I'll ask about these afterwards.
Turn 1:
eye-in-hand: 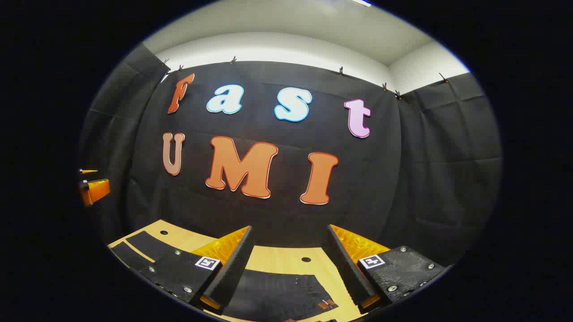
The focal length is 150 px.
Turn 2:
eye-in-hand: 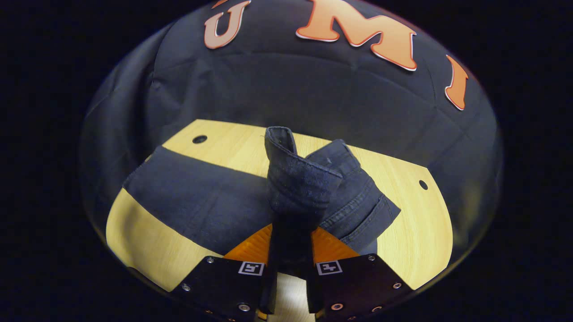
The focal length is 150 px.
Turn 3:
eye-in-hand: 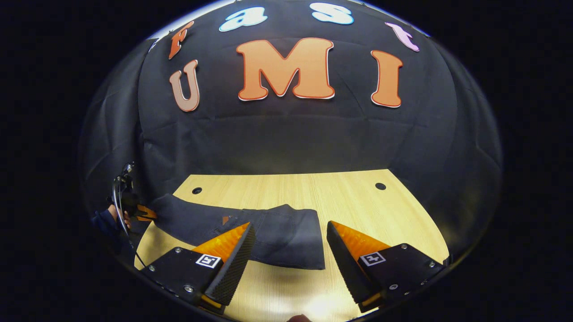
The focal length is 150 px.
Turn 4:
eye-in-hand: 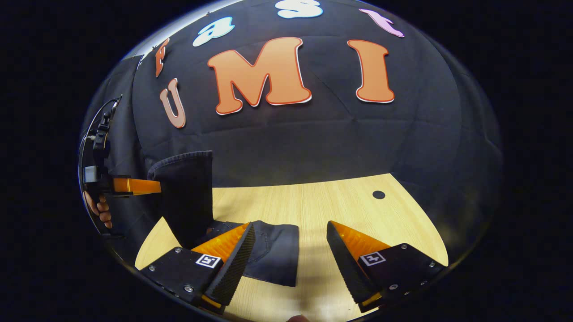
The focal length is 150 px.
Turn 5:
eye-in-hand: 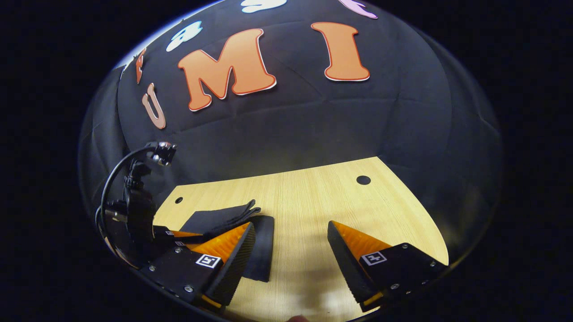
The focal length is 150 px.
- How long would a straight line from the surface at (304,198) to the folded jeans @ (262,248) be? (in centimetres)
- Looks like 23.7 centimeters.
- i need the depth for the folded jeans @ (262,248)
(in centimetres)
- Around 31.0 centimeters.
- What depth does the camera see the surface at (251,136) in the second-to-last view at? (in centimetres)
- Roughly 54.5 centimeters.
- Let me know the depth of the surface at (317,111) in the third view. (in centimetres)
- Roughly 51.1 centimeters from the viewpoint.
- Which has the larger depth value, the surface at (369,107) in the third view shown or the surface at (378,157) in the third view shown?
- That's the surface at (378,157) in the third view shown.
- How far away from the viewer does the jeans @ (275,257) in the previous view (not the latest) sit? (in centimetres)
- Around 31.0 centimeters.
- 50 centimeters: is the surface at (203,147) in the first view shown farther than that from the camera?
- Yes
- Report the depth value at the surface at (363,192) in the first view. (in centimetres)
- The depth is 77.3 centimeters.
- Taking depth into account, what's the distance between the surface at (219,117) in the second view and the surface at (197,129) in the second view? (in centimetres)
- Around 11.1 centimeters, point to point.
